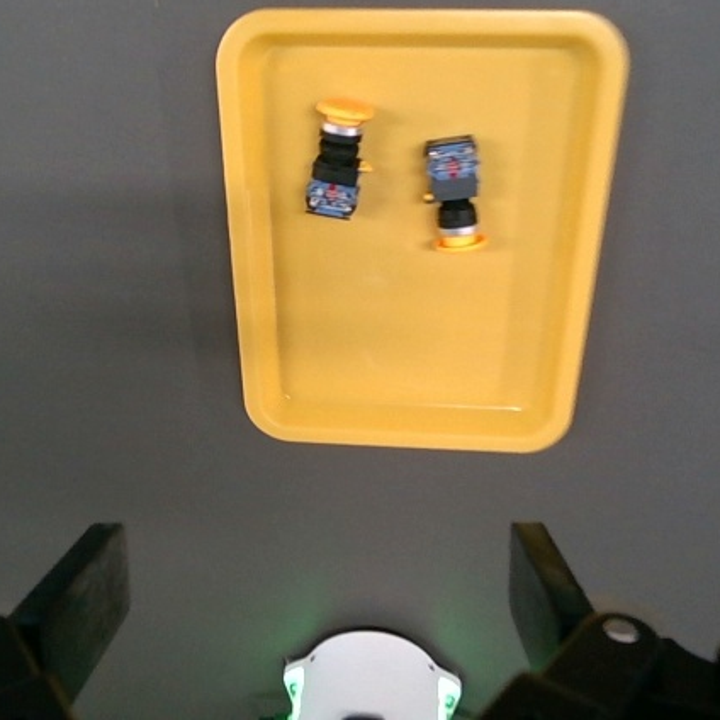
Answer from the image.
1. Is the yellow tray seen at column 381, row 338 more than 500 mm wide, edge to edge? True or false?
False.
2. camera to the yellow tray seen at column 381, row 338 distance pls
Depth: 54.4 cm.
